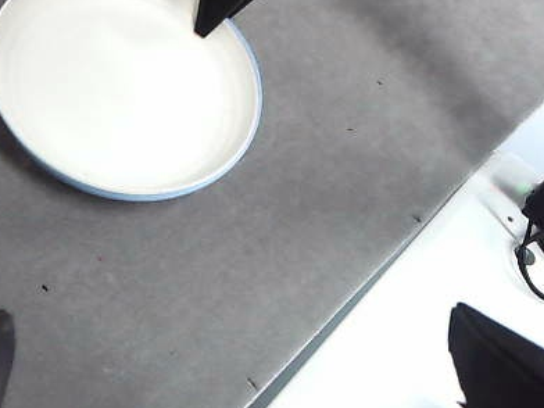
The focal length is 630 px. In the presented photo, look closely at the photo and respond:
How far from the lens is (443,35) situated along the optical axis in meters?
0.732

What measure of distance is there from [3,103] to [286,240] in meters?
0.244

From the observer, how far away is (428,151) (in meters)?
0.623

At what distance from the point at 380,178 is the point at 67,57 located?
0.297m

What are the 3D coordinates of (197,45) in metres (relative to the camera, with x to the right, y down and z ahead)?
(-0.068, -0.147, 0.571)

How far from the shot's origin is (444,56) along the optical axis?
0.713 m

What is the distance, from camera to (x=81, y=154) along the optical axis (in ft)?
1.569

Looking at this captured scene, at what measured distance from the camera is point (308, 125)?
0.592 metres

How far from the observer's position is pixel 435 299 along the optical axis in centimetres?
53.0

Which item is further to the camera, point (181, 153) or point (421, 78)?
point (421, 78)

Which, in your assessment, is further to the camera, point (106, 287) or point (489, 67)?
point (489, 67)

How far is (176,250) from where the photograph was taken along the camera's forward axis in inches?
18.87

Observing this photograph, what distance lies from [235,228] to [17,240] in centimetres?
16.5

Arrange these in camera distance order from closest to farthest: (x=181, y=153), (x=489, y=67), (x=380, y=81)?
(x=181, y=153) → (x=380, y=81) → (x=489, y=67)

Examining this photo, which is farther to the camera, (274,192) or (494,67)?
(494,67)

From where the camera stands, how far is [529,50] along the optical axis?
0.766 meters

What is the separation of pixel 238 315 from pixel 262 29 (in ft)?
1.032

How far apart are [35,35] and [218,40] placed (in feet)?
0.528

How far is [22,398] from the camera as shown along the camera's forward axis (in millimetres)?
393

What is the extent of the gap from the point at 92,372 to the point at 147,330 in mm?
46

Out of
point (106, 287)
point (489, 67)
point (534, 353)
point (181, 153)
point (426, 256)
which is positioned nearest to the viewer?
point (534, 353)

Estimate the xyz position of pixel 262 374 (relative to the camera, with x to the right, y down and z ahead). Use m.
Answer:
(-0.007, 0.120, 0.452)

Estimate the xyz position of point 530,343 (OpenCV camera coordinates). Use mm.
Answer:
(42, 23, 107)
